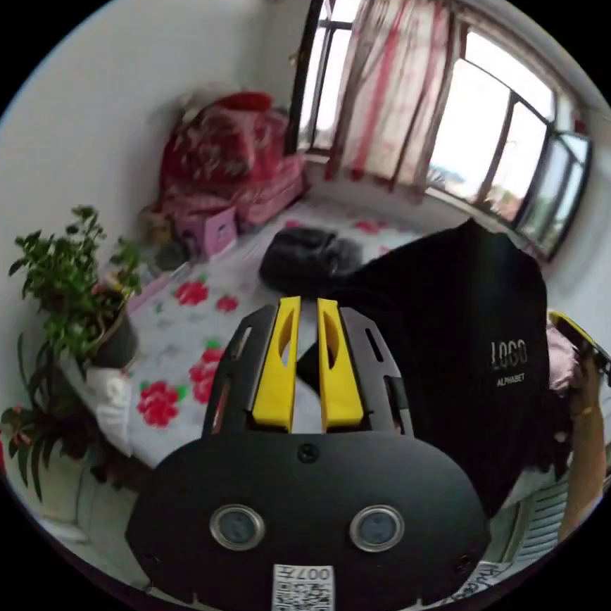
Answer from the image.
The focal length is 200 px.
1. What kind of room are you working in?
You are in a bedroom with white walls and a window.
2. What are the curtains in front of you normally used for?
They are used to cover a window to block light and give privacy.
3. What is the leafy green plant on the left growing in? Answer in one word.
Pot
4. When you look at this photo, can you tell me which of the two, the point at (272, 262) or the point at (229, 332), is positioned farther away from the camera that took it? Reply in plain English.
Between the point at (272, 262) and the point at (229, 332), the more distant from the lens is the point at (272, 262).
5. What is the range offset of the point at (336, 186) behind the point at (186, 220)? Reply in plain English.
Behind the point at (186, 220), at a greater camera distance, sits the point at (336, 186), by 86.7 centimeters.
